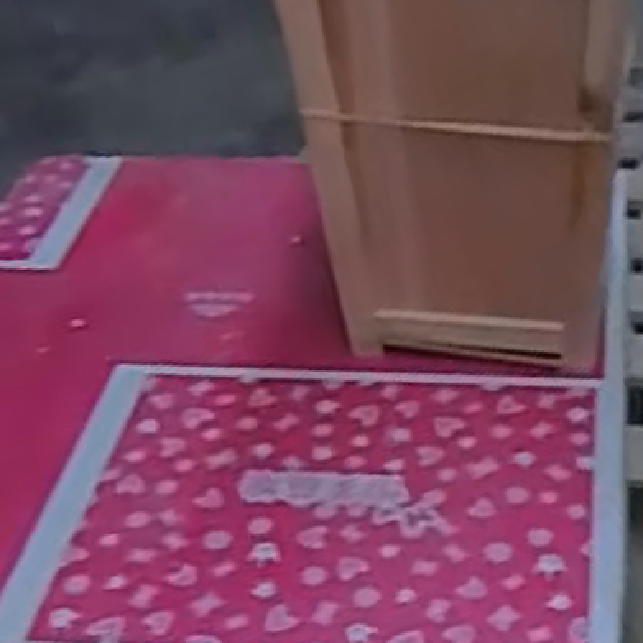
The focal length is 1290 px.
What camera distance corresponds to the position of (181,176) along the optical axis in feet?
4.266

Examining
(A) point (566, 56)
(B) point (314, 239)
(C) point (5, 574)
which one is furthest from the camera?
(B) point (314, 239)

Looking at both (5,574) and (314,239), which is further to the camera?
(314,239)

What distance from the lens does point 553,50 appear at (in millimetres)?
823

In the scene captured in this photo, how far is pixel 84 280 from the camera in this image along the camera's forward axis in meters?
1.198

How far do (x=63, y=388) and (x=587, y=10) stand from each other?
0.534 m

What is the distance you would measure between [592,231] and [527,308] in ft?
0.300

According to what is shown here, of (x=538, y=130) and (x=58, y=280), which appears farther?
(x=58, y=280)

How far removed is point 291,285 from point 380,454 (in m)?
0.228

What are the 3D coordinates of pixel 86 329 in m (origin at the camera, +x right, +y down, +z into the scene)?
(-0.197, 0.005, 1.139)

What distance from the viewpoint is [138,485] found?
3.237 feet

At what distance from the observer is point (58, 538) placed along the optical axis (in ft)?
3.131

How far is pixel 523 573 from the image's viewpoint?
34.61 inches

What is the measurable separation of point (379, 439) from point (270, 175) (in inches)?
14.50

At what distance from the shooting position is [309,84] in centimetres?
91.6

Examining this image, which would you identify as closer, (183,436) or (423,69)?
(423,69)

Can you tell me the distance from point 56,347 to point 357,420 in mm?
278

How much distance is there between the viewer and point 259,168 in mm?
1280

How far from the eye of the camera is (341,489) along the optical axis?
3.151 feet

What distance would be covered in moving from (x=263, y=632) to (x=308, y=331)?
1.010ft

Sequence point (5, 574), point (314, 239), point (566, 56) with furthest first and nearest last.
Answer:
1. point (314, 239)
2. point (5, 574)
3. point (566, 56)

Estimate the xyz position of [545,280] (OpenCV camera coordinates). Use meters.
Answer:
(0.171, -0.031, 0.974)

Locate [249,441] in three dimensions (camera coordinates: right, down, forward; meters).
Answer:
(-0.053, 0.090, 1.005)
